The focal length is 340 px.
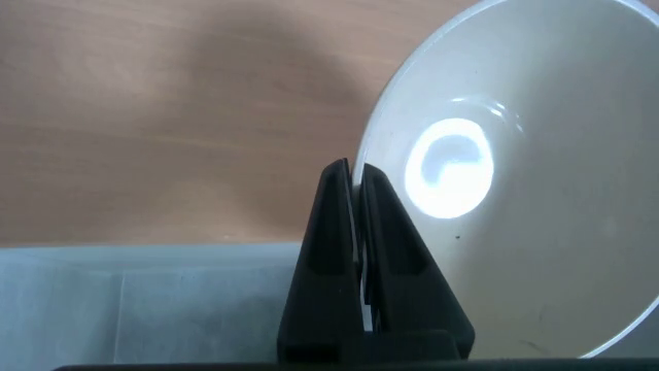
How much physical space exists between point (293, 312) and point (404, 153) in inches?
4.01

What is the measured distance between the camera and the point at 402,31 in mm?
285

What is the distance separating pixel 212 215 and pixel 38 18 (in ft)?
0.51

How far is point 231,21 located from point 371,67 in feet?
0.35

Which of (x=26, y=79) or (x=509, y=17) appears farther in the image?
(x=26, y=79)

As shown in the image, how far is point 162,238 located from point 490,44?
6.88 inches

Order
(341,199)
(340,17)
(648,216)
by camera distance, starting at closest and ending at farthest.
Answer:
1. (341,199)
2. (648,216)
3. (340,17)

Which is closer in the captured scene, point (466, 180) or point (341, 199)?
point (341, 199)

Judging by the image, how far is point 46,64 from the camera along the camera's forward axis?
7.28 inches

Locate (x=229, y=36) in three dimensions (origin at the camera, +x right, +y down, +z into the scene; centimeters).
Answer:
(-6.8, -10.5, 22.9)

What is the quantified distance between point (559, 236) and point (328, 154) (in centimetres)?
13.4

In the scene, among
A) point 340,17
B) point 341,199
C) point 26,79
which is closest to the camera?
point 341,199

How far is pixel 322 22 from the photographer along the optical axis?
10.24 inches

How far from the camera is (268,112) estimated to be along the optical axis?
21.8 centimetres

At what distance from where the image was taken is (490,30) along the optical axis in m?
0.12

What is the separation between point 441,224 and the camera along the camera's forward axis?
0.16 meters

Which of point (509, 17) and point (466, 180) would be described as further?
point (466, 180)

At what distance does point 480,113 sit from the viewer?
15.0 cm

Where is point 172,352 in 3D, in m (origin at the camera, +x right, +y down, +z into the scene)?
(-0.381, 0.402, 0.813)

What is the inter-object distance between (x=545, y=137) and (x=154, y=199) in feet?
0.64

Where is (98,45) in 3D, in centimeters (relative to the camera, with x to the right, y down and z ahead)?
(-13.7, -8.5, 19.8)

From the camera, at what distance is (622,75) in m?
0.12

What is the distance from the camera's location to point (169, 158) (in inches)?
7.42
